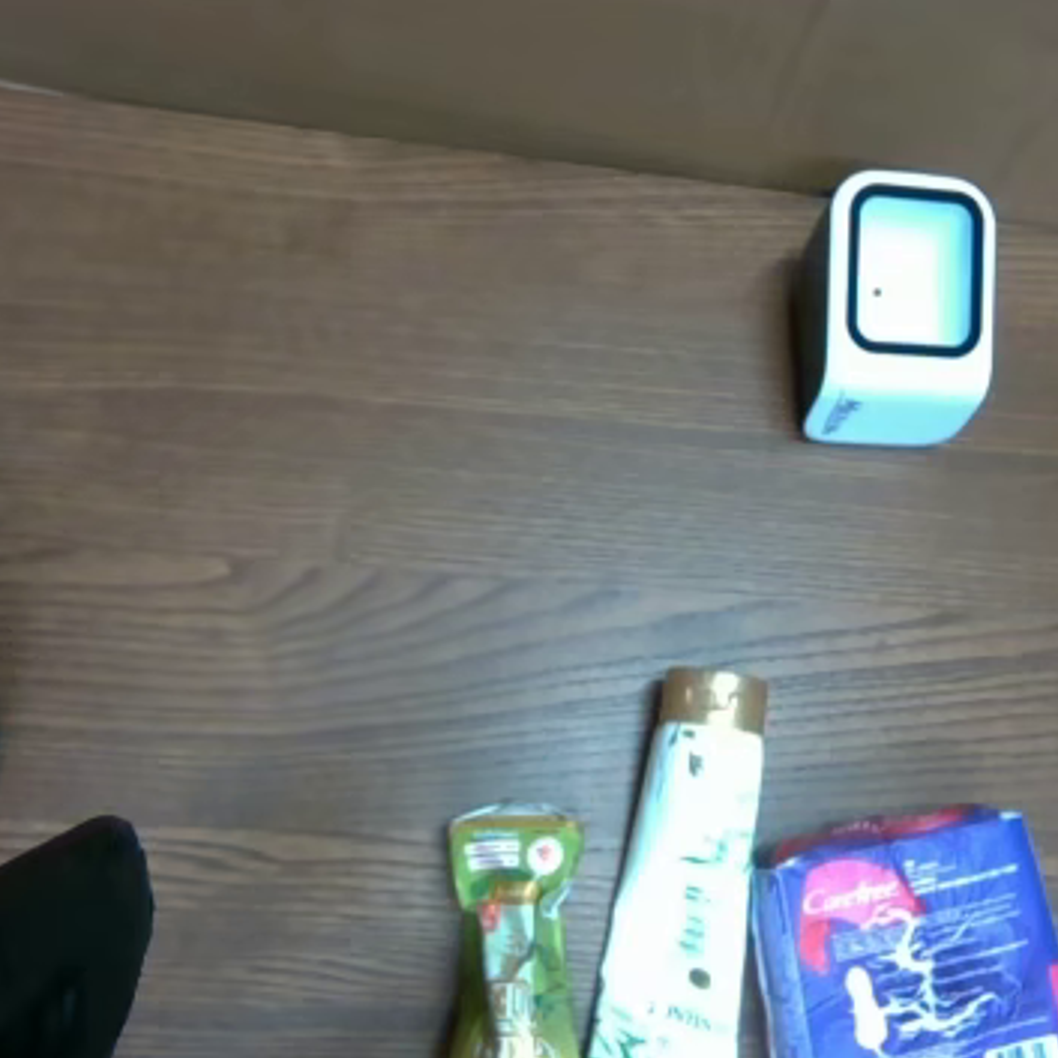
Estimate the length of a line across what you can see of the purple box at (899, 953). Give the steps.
Real size ≈ 12.7 cm
Endpoints: (762, 972), (1054, 932)
Size in the image = √((1054 - 762)² + (972 - 932)²) = 295 px
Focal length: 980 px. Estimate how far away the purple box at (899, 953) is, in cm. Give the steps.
Depth = focal length · real size / size in the image = 980 · 12.7 / 295 = 42.2 cm
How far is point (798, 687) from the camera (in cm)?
49.0
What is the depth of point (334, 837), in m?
0.432
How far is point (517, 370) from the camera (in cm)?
52.0
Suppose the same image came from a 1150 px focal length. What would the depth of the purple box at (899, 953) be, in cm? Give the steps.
Depth = focal length · real size / size in the image = 1150 · 12.7 / 295 = 49.5 cm
